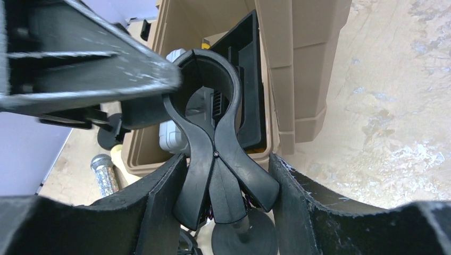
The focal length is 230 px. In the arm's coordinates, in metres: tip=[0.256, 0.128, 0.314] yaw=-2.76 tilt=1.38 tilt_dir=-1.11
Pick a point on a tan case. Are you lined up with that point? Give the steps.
Tan case: at (301, 23)
Going straight down, the gripper lands at: (226, 171)
Offset right in the image ≈ 0.060 m
Offset up in the image ≈ 0.035 m
Image right, in the arm's axes = (cos(yaw), sin(yaw)) = (cos(-2.76), sin(-2.76)) = (-0.928, -0.372)
Image up, in the arm's axes = (-sin(yaw), cos(yaw)) = (0.372, -0.928)
Move = offset right × image right + offset up × image up = 0.060 × (-0.928, -0.372) + 0.035 × (0.372, -0.928) = (-0.043, -0.055) m
New position = tip + move = (0.256, 0.128) + (-0.043, -0.055) = (0.213, 0.073) m
Distance to move = √((-0.043)² + (-0.055)²) = 0.070 m
Lined up (within 0.02 m)? 0.070 ≥ 0.02, so no
